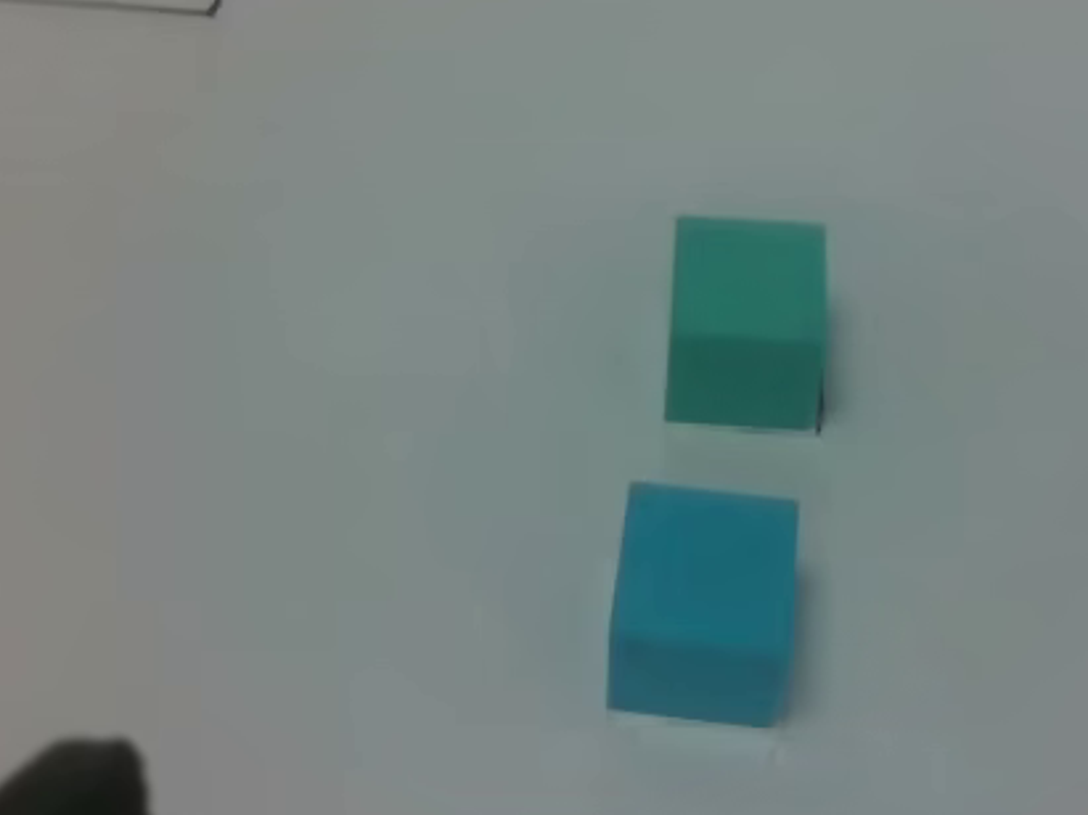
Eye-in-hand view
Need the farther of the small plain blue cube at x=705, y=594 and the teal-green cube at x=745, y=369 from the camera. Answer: I think the teal-green cube.
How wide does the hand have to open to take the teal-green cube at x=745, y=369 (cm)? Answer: I'd say 3.9 cm.
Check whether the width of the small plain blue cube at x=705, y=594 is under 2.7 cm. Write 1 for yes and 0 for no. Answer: 0
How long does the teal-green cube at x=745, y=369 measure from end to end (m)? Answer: It's about 0.055 m long.
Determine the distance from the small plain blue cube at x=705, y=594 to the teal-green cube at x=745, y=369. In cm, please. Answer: About 7.7 cm, straight-line.
